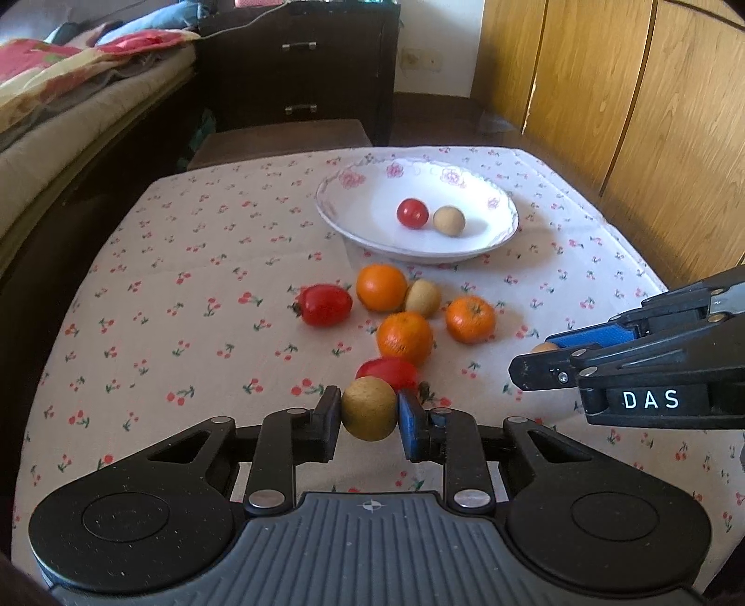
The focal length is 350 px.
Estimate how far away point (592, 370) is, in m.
0.098
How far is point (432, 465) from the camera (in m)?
0.170
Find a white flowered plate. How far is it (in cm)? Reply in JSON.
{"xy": [358, 201], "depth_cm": 32.8}
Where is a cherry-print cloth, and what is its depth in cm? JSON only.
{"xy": [179, 329], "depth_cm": 22.0}
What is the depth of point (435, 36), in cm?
103.2
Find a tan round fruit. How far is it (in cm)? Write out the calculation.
Position in the image: (368, 400)
Opposite edges: (369, 376), (369, 441)
Span in pixels = 441 - 376 = 65 px
Real span ~ 2.7 cm
Distance = focal length * real span / span in pixels = 350 * 2.7 / 65 = 14.5 cm
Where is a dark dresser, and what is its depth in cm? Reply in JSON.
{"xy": [314, 59], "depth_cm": 75.8}
